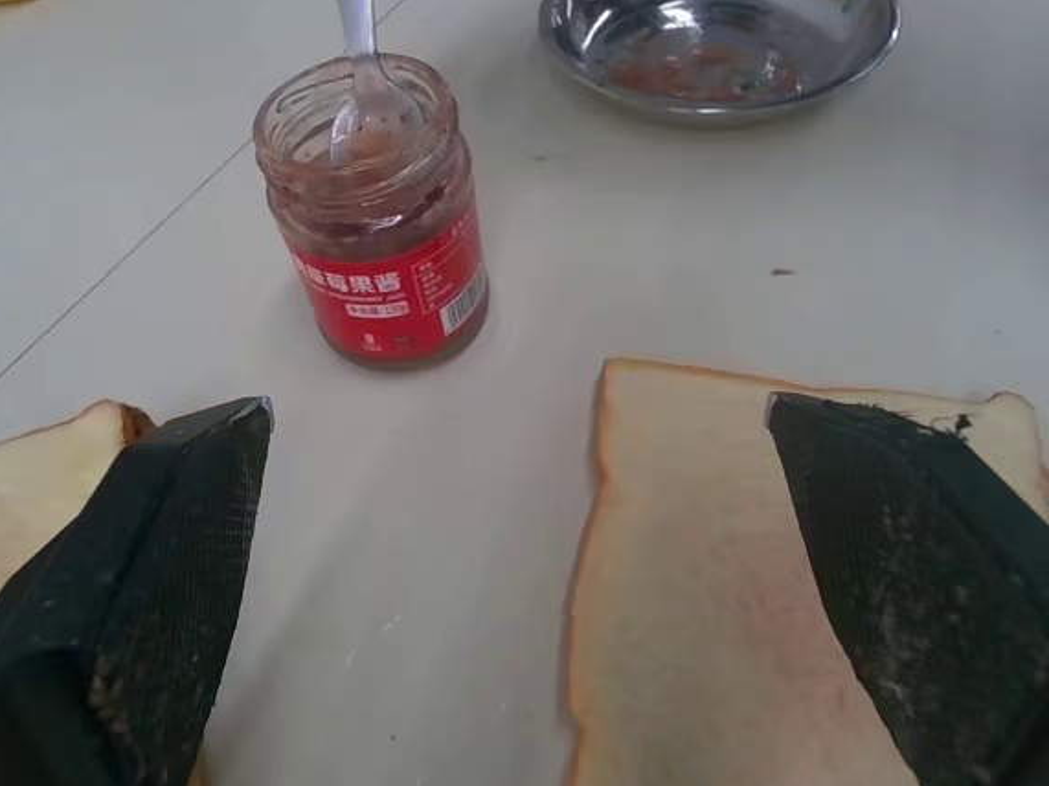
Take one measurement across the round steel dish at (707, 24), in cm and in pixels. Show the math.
Physical size ≈ 13.9 cm
Opposite edges: (539, 24), (899, 24)
Size in the image = 899 - 539 = 360 px
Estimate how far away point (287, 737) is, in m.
0.175
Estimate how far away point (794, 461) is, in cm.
9.7
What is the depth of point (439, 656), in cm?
18.1
